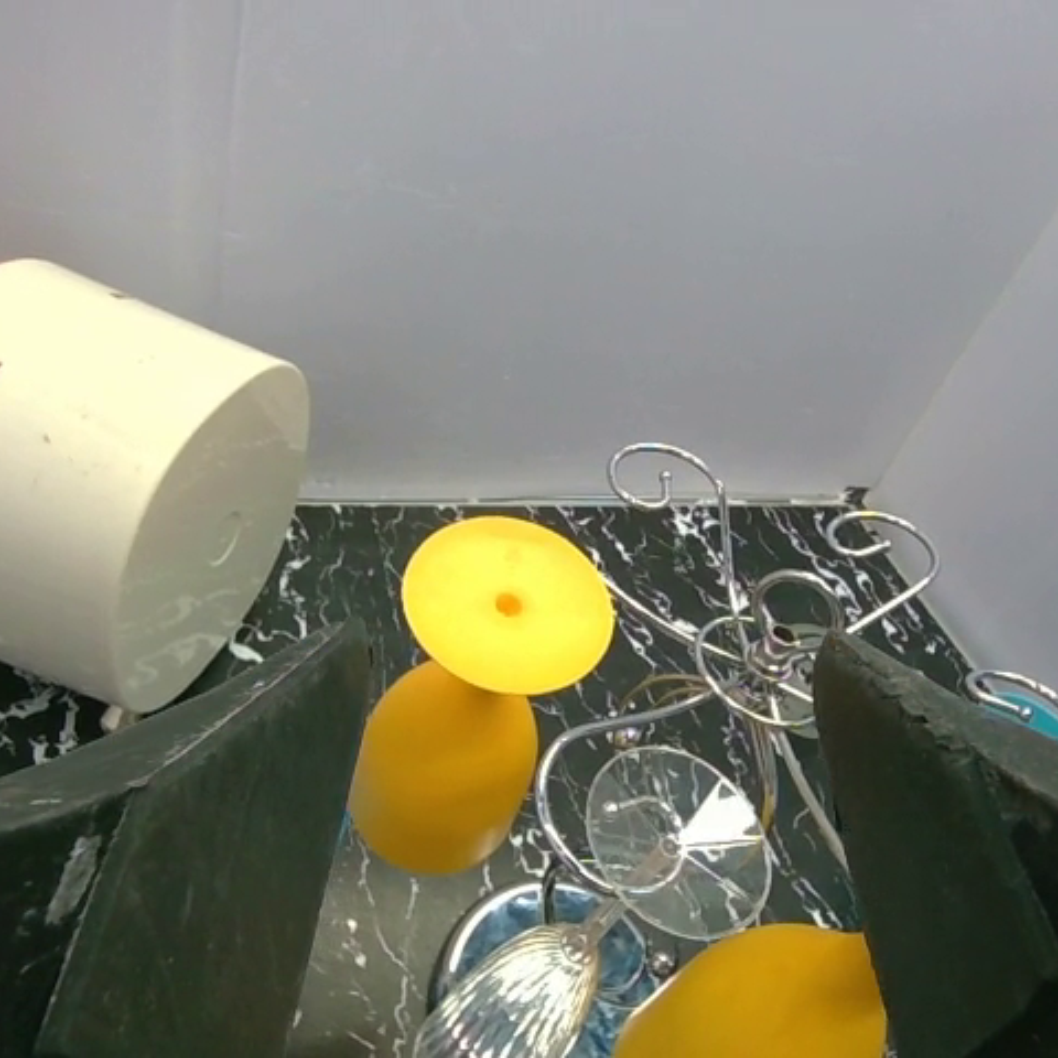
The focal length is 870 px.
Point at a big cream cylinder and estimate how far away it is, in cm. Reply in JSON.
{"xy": [109, 452], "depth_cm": 43.9}
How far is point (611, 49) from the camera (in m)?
0.650
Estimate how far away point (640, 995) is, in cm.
52.5
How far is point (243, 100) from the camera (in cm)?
59.1
